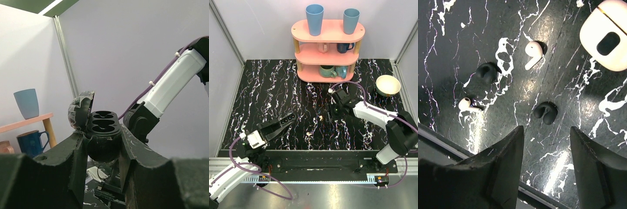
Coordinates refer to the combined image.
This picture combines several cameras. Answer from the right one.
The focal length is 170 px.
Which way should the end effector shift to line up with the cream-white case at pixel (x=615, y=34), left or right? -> Pretty sure it's right.
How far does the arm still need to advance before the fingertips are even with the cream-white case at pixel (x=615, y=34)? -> Roughly 44 mm.
